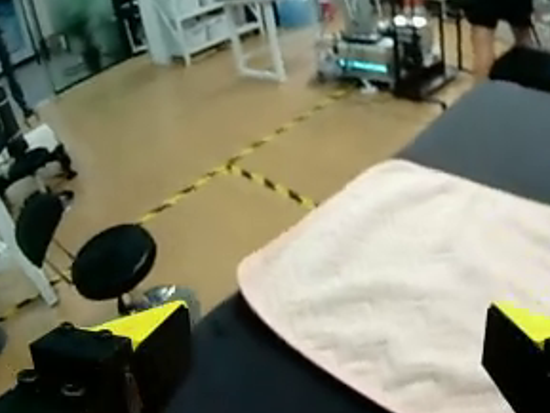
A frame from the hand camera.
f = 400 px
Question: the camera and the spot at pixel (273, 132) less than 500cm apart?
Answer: Yes

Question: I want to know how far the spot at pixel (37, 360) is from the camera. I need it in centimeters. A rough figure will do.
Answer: 7cm

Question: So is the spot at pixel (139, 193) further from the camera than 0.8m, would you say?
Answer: Yes

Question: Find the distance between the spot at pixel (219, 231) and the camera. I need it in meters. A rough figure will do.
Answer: 1.64m

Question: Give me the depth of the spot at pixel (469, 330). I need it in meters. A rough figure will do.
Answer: 0.33m

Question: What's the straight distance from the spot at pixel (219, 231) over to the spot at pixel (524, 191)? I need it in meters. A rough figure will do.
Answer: 1.31m

